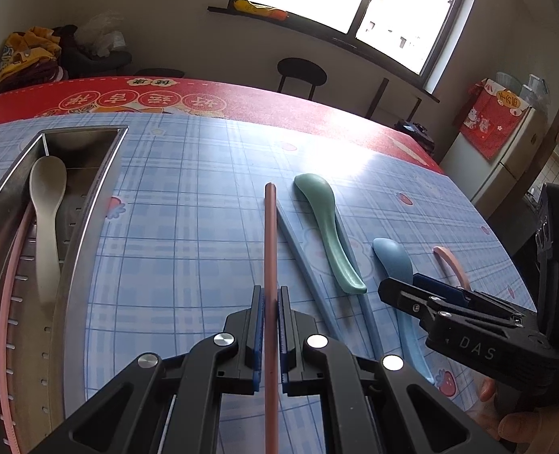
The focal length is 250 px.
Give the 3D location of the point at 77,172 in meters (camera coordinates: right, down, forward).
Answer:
(-0.180, -0.050, 0.163)

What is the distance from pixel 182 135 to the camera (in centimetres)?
25.1

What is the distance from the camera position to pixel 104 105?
26.0cm

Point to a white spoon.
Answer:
(46, 219)

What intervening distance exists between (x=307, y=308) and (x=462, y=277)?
18.3cm

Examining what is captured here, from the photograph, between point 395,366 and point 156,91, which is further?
point 156,91

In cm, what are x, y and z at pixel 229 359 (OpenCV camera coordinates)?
(-1.6, 4.3, 7.2)

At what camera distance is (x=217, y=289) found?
14.3 centimetres

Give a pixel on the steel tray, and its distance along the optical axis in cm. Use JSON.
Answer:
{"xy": [82, 219], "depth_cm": 9.7}

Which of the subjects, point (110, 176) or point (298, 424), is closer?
point (298, 424)

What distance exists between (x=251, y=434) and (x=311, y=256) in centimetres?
13.1

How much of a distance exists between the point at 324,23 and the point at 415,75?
2.470ft

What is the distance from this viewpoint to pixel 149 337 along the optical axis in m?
0.108

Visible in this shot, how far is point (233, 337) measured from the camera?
79mm

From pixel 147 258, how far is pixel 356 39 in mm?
1528

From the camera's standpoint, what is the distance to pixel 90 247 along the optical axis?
0.114 m

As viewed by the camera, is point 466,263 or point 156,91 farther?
point 156,91

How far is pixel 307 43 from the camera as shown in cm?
96.3

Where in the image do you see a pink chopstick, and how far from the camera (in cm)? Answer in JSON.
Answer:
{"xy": [270, 235], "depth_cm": 14.7}

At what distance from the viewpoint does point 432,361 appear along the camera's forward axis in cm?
14.8

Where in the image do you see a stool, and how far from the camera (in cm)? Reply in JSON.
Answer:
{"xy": [300, 74], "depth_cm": 101.4}
